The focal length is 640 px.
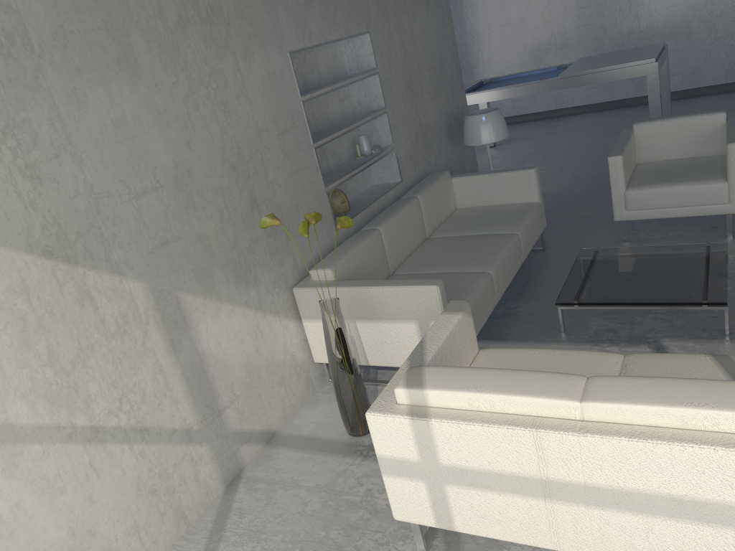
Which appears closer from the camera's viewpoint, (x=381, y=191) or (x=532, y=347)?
(x=532, y=347)

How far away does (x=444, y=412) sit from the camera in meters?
1.91

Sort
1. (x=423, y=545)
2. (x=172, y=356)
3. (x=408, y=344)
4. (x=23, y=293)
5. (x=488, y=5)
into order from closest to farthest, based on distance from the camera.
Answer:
1. (x=23, y=293)
2. (x=423, y=545)
3. (x=172, y=356)
4. (x=408, y=344)
5. (x=488, y=5)

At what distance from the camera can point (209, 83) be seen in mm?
2776

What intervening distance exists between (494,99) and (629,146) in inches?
96.8

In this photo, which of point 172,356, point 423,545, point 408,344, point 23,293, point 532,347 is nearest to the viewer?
point 23,293

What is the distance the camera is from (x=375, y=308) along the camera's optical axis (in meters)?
3.01

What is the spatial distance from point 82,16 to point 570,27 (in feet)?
23.8

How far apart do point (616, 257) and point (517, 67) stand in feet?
18.9

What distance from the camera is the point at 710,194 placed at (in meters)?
3.86

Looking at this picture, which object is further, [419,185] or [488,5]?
[488,5]

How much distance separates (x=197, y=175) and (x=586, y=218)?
3.20 meters

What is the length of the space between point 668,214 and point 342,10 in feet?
7.82

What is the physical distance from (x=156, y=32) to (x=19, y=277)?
1.13 meters

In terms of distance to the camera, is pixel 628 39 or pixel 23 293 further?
pixel 628 39

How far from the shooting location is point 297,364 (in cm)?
328

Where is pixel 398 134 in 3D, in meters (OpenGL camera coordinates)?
(0.21, 0.96, -4.33)

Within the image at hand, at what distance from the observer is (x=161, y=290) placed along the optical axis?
252 cm

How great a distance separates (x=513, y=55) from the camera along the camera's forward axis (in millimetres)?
8580

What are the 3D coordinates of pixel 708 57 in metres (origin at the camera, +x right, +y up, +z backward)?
(4.07, 2.60, -7.59)

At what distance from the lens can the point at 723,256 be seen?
3.31 m

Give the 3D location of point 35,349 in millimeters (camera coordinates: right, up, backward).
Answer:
(-1074, -240, -2060)

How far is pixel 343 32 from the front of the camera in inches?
147
